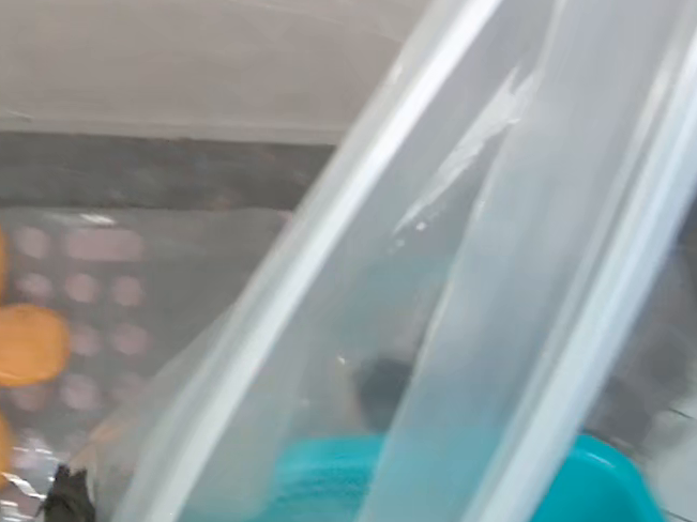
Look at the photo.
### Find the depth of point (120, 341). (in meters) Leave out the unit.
0.580

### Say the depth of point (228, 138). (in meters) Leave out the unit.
0.726

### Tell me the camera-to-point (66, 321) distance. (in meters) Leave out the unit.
0.574

